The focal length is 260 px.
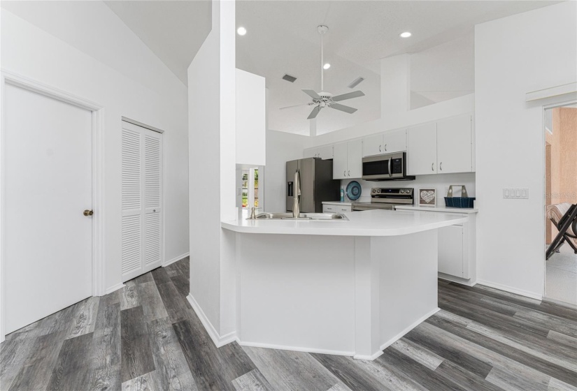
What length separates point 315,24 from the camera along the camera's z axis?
3176mm

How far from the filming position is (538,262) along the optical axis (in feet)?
8.67

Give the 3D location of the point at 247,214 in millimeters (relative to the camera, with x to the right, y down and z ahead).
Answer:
(-400, 180, 2521)

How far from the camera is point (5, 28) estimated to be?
6.32 ft

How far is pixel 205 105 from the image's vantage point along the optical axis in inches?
87.0

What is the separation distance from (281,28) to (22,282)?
3675mm

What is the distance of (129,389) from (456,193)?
399 centimetres

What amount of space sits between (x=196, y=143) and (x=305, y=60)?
8.49 ft

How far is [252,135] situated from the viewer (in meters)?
2.20

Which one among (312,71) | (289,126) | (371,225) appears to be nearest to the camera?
(371,225)

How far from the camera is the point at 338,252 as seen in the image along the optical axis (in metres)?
1.72

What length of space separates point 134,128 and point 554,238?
191 inches

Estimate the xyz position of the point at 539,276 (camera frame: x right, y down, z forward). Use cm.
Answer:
(254, 83, 263)

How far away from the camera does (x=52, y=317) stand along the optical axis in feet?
7.48

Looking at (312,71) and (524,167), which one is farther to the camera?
(312,71)

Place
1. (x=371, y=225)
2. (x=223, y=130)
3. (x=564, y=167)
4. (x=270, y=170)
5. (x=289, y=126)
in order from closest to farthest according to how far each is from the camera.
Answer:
(x=371, y=225), (x=223, y=130), (x=564, y=167), (x=270, y=170), (x=289, y=126)

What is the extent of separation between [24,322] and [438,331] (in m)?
3.32

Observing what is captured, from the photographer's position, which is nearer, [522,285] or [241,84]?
[241,84]

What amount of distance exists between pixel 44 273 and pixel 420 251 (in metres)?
3.27

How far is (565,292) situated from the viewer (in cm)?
256

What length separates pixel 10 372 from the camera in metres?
1.58

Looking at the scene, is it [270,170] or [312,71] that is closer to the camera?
[312,71]

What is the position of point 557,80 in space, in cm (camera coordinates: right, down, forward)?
(259, -111, 251)
